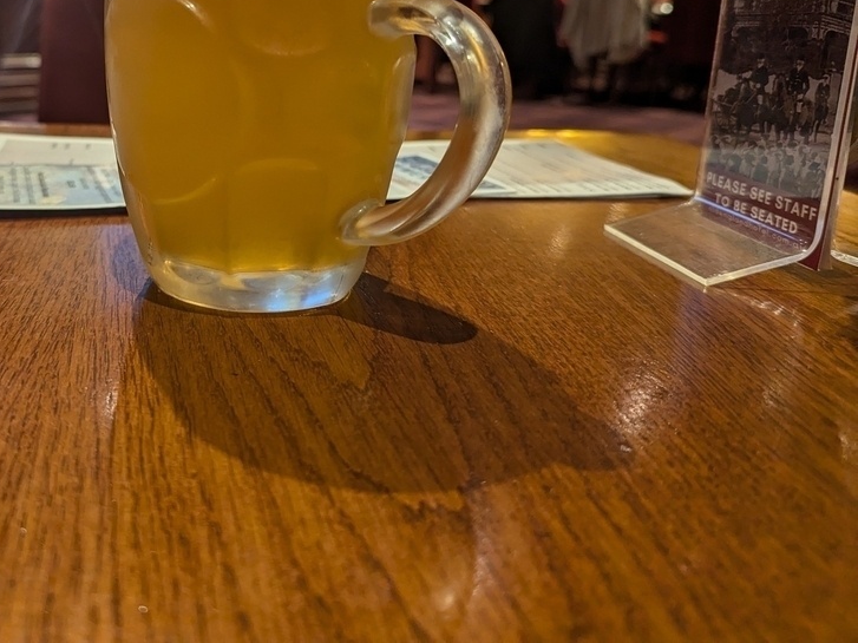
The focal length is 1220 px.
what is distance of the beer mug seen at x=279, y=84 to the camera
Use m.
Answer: 0.361 m.
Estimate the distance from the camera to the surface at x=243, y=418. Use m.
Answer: 0.306 m.
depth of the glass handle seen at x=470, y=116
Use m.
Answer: 0.344 m.
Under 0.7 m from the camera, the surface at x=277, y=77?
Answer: Yes.
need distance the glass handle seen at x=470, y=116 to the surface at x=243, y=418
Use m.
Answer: 0.108 m.
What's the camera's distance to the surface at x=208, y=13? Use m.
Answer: 0.360 m.
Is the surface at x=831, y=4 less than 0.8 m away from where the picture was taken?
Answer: Yes.
